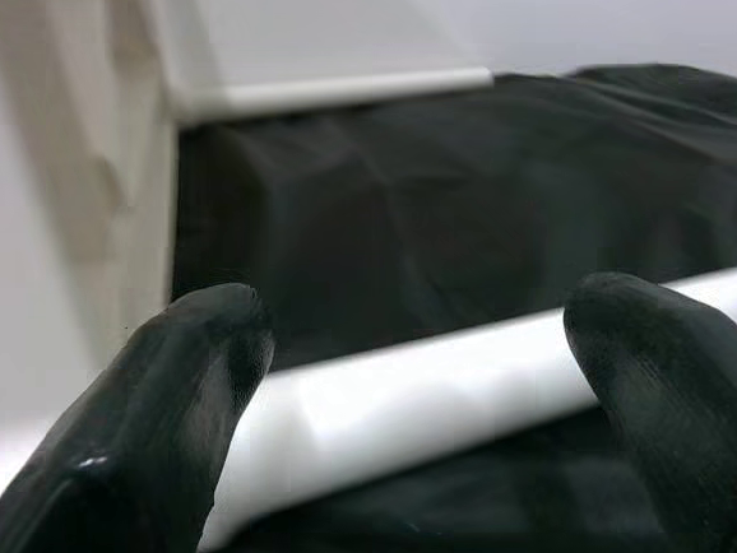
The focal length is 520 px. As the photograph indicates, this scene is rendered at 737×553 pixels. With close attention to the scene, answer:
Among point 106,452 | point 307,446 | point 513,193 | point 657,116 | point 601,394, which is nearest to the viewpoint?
point 106,452

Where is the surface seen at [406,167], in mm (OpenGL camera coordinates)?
(27, 78, -368)

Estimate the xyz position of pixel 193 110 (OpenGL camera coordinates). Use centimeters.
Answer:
(-17.7, 16.8, -52.0)

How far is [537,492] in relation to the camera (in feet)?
0.455

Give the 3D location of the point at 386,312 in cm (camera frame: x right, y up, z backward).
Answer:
(0.8, -1.5, -21.4)

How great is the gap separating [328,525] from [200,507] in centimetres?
7.5

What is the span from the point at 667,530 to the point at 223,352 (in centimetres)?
6.7

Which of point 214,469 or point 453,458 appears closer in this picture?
point 214,469

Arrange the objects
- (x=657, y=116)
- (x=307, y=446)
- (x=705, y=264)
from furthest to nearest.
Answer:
(x=657, y=116) → (x=705, y=264) → (x=307, y=446)

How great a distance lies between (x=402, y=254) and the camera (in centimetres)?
25.6

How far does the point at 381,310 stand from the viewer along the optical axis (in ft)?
0.710

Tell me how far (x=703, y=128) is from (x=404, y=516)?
1.287 feet

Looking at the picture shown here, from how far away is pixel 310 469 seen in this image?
0.461ft

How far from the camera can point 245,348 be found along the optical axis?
3.38 inches

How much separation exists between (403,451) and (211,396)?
0.293ft

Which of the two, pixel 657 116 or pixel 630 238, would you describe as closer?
pixel 630 238

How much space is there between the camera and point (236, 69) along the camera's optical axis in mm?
543

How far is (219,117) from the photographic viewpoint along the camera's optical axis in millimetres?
534

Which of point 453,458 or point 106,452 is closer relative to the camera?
point 106,452

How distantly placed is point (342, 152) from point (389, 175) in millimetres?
75

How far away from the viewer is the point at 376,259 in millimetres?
253

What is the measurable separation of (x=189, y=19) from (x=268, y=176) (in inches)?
9.81

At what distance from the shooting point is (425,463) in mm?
151
